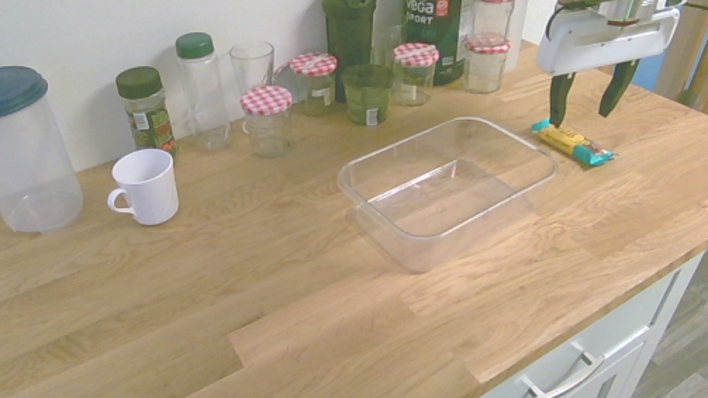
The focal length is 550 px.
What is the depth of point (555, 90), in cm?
78.4
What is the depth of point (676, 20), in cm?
73.6
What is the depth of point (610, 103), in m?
0.82
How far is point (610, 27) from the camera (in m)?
0.72
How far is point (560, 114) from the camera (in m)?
0.80
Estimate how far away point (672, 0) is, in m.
0.70
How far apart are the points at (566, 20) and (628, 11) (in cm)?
7.1
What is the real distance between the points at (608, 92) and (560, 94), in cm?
10.0
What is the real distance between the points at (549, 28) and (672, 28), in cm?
18.8
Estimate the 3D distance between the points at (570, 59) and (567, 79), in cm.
3.7
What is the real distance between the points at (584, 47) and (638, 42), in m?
0.09
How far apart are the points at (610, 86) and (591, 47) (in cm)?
11.7
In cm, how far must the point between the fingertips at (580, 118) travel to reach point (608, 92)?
5.4
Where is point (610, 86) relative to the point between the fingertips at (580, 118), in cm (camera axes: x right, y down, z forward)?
3.5, -4.6, -1.7
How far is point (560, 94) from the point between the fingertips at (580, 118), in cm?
8.1
